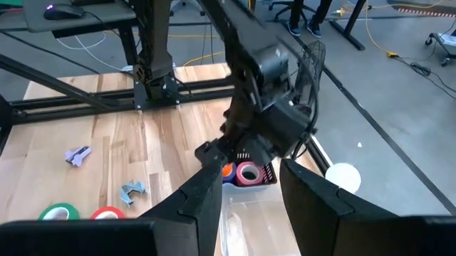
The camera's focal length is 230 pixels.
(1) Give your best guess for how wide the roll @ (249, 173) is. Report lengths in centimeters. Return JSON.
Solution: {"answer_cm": 6.2}
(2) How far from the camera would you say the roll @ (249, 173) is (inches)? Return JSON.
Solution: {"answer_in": 21.3}
